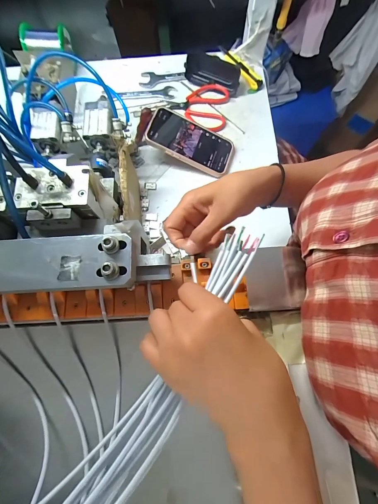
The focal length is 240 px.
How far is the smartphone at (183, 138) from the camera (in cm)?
42.5
